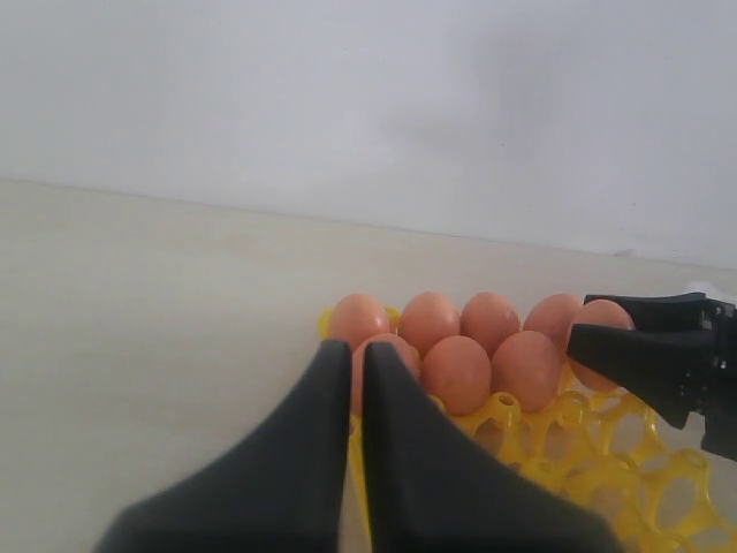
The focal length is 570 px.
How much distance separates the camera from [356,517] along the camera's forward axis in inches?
12.31

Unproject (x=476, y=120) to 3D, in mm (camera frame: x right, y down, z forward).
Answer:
(113, -134, 585)

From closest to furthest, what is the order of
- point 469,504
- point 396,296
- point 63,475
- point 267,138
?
point 469,504, point 63,475, point 396,296, point 267,138

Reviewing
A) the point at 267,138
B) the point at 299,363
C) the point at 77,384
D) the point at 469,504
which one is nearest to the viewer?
the point at 469,504

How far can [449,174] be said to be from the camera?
61.7 centimetres

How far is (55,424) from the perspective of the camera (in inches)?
13.22

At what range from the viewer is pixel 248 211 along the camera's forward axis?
629 mm

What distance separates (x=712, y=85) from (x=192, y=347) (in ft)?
1.814

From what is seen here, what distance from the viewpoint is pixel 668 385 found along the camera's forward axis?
0.247 metres

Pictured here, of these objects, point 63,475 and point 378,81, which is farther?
point 378,81

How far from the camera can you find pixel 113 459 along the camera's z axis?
0.321 metres

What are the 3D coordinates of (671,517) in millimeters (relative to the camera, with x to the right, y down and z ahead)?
(179, 156, 334)

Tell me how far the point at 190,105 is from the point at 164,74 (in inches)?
1.43

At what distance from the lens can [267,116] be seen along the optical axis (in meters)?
0.574

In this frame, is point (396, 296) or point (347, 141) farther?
point (347, 141)

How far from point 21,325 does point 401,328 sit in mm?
270

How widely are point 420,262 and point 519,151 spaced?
16.0 cm

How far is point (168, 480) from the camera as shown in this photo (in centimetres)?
31.4

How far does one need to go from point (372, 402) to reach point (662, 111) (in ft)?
1.993

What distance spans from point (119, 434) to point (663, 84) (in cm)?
57.2

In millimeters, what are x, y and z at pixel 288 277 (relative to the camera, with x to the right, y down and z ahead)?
(-72, 24, 523)

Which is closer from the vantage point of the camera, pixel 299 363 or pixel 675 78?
pixel 299 363

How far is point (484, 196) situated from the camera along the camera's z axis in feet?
2.077
